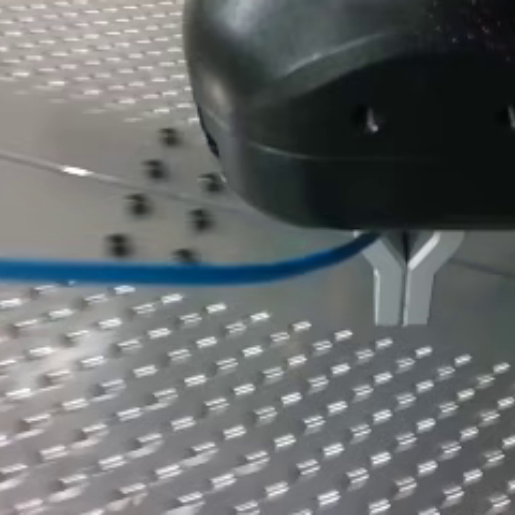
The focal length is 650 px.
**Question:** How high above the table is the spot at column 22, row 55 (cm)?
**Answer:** 0 centimeters

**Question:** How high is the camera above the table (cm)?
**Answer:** 23 centimeters

